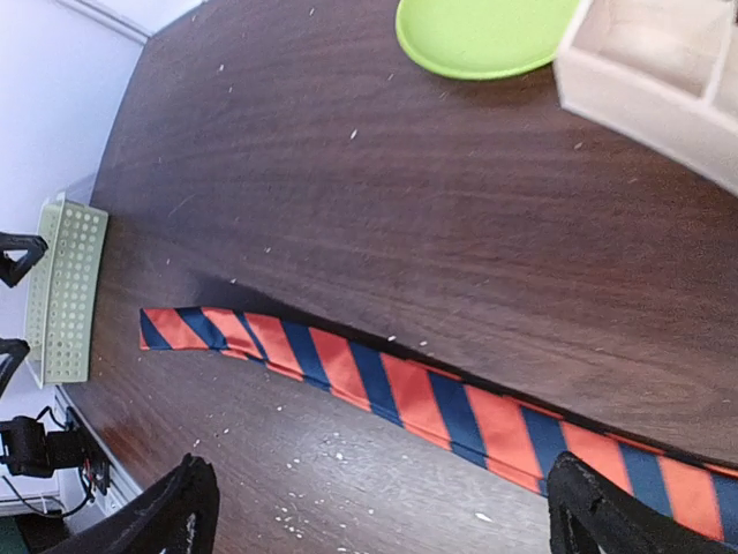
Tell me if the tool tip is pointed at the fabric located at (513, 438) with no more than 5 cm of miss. no
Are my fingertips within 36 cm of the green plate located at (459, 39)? yes
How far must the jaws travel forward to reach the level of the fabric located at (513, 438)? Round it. 7 cm
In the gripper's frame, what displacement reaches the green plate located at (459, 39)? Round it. right: 6 cm, up: 14 cm, forward: 22 cm
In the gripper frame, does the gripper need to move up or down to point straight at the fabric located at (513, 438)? down
